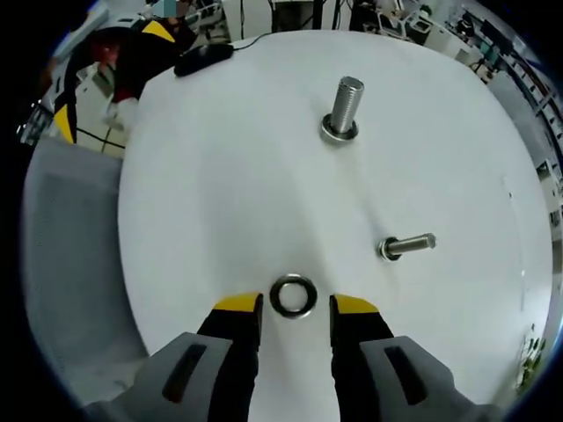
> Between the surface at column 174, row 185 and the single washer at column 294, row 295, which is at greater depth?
The surface at column 174, row 185
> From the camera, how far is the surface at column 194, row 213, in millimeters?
149 mm
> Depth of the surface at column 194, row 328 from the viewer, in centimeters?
12.2 cm
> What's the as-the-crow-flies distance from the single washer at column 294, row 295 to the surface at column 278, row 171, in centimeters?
10.0 cm
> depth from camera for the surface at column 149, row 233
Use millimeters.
146 mm
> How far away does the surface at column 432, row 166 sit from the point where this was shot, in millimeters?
154 mm
